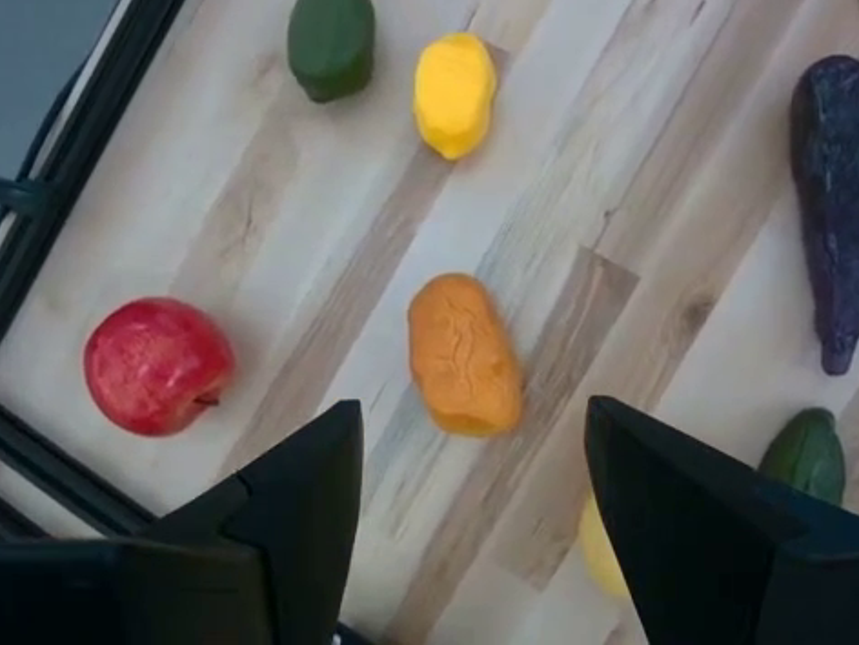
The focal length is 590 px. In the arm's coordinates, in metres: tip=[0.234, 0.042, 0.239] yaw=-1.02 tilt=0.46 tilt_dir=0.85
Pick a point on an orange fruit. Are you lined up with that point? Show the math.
Orange fruit: at (463, 354)
Going straight down, the gripper lands at: (496, 393)
Error right in the picture ≈ -0.017 m
Error up in the picture ≈ 0.020 m
Picture right, in the arm's axes = (cos(yaw), sin(yaw)) = (cos(-1.02), sin(-1.02)) = (0.523, -0.852)
Picture up, in the arm's axes = (-sin(yaw), cos(yaw)) = (0.852, 0.523)
Move = error right × picture right + error up × picture up = -0.017 × (0.523, -0.852) + 0.020 × (0.852, 0.523) = (0.008, 0.025) m
New position = tip + move = (0.234, 0.042) + (0.008, 0.025) = (0.242, 0.067) m
Length of the move = √(0.008² + 0.025²) = 0.026 m
Lined up (within 0.02 m)? 0.026 ≥ 0.02, so no
